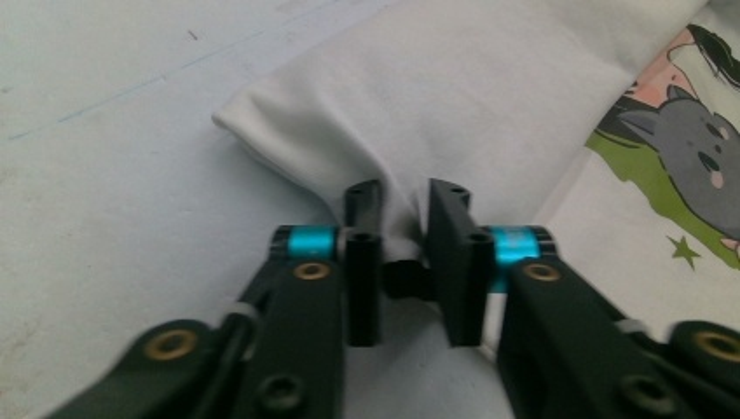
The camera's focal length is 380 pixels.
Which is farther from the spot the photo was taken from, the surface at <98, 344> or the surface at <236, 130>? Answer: the surface at <236, 130>
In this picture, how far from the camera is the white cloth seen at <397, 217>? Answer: 100 mm
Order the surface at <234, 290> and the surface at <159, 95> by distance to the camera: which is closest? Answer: the surface at <234, 290>
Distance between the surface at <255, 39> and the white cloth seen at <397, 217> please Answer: 98 mm
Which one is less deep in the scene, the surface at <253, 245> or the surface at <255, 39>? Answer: the surface at <253, 245>
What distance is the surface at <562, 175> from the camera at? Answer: 139 mm
